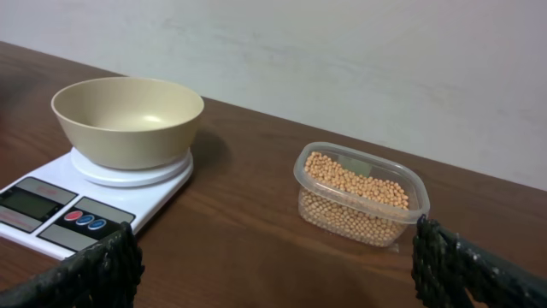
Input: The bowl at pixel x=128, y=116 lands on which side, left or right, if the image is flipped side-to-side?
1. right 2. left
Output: 1. right
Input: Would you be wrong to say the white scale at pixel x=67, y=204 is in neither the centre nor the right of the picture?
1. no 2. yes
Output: 1. no
